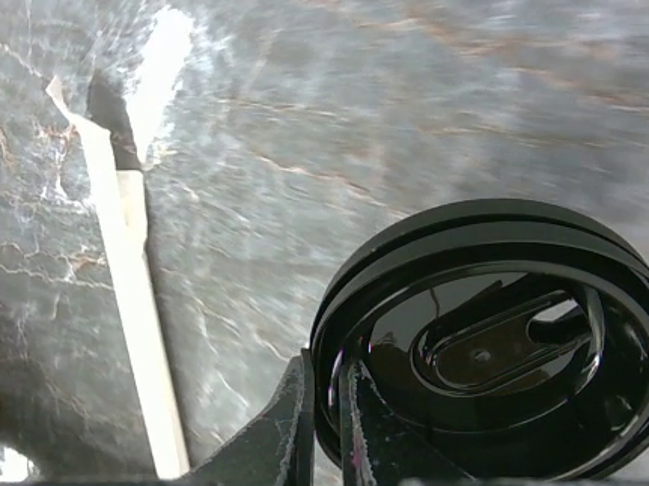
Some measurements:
1. Pixel 326,432 or pixel 374,388: which one is nearer the camera? Answer in a sentence.
Pixel 374,388 sits closer.
2. Which lies at a shorter distance from the camera: pixel 268,306 or pixel 604,250? Answer in a sentence.
Pixel 604,250 is closest.
3. Camera-to-pixel 14,331 range? Report lengths in centimeters. Tell me briefly.
Roughly 23.6 cm from the viewpoint.
